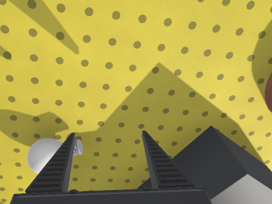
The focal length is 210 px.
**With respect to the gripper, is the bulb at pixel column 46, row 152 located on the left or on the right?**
left

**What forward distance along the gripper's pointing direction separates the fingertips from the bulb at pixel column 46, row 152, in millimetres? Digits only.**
14

